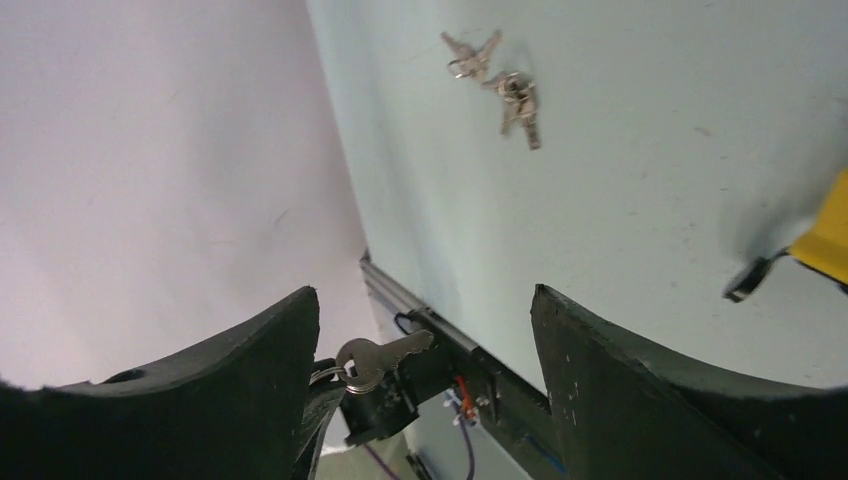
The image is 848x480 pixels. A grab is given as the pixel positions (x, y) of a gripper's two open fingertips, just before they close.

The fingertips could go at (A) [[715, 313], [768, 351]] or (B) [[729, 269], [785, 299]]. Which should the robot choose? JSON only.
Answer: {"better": "B", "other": "misses"}

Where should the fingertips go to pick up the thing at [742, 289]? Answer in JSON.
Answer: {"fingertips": [[730, 247], [805, 290]]}

